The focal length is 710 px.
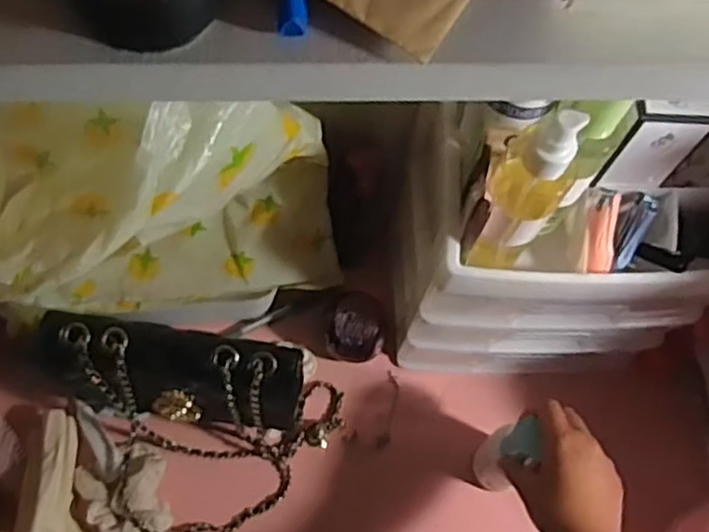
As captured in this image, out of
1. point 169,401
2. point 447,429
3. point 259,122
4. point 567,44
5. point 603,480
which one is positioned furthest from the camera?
point 447,429

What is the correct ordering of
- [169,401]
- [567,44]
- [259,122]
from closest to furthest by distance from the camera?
[567,44]
[259,122]
[169,401]

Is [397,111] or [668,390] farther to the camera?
[668,390]

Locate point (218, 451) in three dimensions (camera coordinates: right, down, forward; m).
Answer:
(-0.128, 0.175, 0.643)

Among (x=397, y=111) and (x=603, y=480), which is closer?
(x=603, y=480)

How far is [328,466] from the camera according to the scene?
2.114ft

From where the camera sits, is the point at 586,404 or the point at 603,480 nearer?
the point at 603,480

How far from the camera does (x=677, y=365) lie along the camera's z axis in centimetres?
68.4

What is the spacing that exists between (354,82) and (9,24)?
0.113m

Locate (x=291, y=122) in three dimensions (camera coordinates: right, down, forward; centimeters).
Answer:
(-3.5, -7.7, 39.9)

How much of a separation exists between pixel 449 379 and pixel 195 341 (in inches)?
10.78

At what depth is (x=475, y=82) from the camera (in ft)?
0.798

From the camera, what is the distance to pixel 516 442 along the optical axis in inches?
22.67

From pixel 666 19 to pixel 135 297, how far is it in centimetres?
49.0

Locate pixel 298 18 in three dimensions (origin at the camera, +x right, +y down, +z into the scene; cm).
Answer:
(-1.8, -7.5, 22.6)

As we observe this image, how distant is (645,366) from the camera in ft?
2.274

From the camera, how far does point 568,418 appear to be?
0.553 meters

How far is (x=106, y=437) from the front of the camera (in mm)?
629

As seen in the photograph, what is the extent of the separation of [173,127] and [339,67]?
118 mm

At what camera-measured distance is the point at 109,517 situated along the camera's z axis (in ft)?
1.940

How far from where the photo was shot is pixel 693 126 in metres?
0.463

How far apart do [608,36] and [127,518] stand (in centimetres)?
53.2
